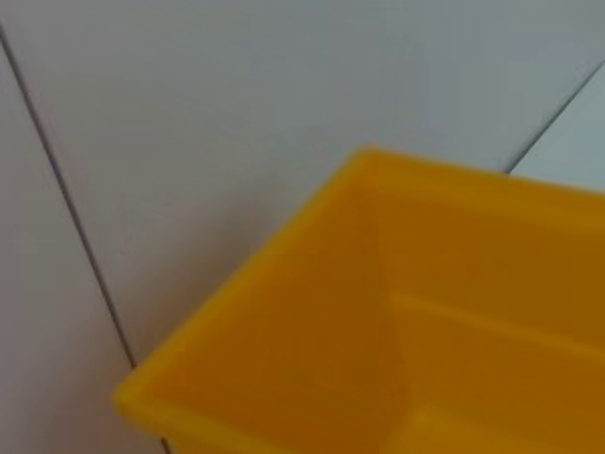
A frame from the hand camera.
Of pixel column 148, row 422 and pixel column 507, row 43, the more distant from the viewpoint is pixel column 507, row 43.
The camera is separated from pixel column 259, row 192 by 0.465 m.
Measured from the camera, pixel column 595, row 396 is 0.425 m away.
